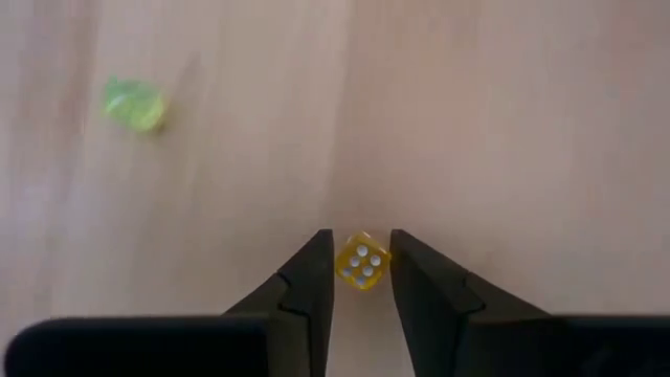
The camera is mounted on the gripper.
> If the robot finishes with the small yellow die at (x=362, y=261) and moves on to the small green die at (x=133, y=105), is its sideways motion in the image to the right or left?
left
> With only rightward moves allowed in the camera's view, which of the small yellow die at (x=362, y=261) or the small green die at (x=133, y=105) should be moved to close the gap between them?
the small green die
